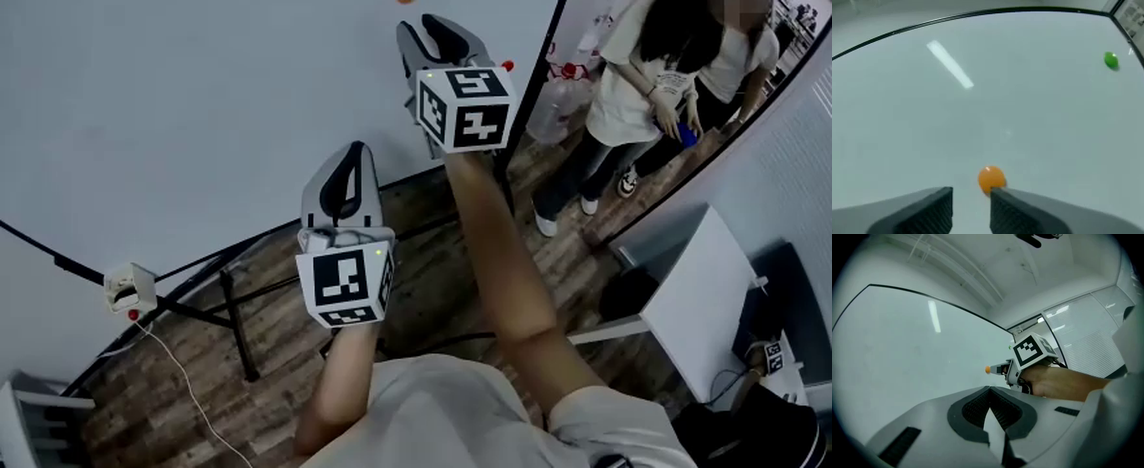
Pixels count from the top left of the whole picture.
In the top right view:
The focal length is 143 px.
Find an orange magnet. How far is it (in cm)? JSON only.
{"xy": [991, 180], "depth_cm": 15.8}
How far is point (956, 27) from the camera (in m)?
0.284
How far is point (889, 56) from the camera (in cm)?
29.4
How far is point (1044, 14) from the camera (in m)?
0.255
